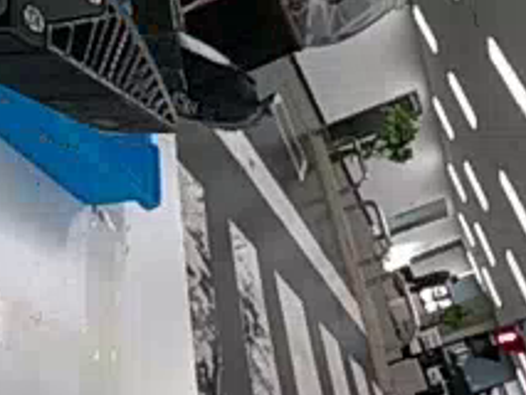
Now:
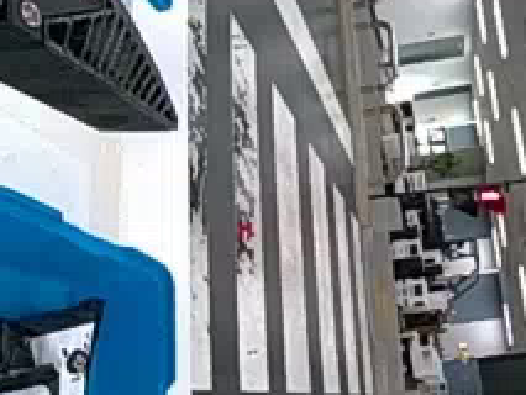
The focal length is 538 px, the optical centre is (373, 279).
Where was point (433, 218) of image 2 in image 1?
[455, 371]
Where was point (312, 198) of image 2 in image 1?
[332, 379]
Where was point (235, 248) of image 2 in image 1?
out of view
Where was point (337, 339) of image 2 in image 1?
out of view
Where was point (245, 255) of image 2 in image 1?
out of view
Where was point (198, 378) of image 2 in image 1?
out of view
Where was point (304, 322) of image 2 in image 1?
out of view
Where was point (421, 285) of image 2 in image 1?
out of view
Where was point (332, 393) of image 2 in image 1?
out of view
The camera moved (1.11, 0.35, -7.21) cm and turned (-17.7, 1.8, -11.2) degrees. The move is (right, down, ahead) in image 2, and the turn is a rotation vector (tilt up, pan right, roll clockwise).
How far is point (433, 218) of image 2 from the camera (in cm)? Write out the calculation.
Same point in image 1: (455, 371)
Lens distortion: small
Without the rotation = (455, 371) rotated by (17.7, -1.8, 11.2) degrees = (434, 217)
Shift in x = 434 - 433 = 1 px, too small to triangulate
Estimated depth ≈ 802.2 cm
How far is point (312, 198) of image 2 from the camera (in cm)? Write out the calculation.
Same point in image 1: (332, 379)
Lens distortion: small
Without the rotation = (332, 379) rotated by (17.7, -1.8, 11.2) degrees = (313, 201)
Shift in y = 201 - 198 = 3 px, too small to triangulate
Estimated depth ≈ 469.4 cm
